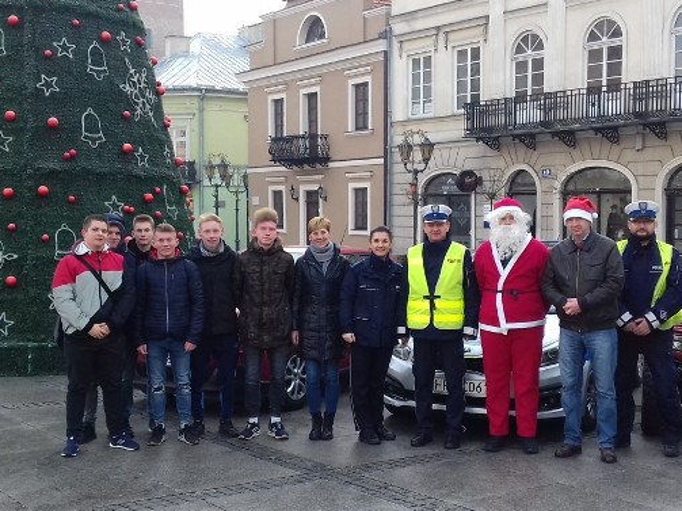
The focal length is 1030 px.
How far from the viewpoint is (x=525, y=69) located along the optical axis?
100 ft

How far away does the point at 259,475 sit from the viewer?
7.28 meters

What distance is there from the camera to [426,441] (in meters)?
8.30

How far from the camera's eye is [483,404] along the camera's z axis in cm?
856

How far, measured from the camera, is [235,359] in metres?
8.70

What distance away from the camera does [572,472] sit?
24.3 feet

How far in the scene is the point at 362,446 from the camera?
27.1 feet

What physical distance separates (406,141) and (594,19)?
250 inches

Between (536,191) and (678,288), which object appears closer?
(678,288)

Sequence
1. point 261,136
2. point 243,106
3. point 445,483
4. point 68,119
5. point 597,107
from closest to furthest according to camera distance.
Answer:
point 445,483
point 68,119
point 597,107
point 261,136
point 243,106

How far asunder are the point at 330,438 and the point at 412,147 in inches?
942

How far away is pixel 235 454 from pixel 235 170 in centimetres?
4124

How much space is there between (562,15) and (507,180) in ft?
16.7

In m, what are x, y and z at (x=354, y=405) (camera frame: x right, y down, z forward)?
(0.11, 1.24, 8.45)

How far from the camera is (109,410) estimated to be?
8064mm

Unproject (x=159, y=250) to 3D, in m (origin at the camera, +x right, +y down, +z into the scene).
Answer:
(-1.46, -0.04, 8.20)

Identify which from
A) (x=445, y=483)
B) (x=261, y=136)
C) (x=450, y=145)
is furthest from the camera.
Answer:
(x=261, y=136)

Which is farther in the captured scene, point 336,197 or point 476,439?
point 336,197

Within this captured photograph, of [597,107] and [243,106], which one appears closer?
[597,107]

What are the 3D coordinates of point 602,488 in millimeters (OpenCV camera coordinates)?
(1750, 1562, 6931)

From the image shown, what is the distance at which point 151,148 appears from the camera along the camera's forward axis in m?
12.8

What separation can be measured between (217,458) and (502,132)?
931 inches

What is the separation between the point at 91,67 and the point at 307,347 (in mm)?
5644
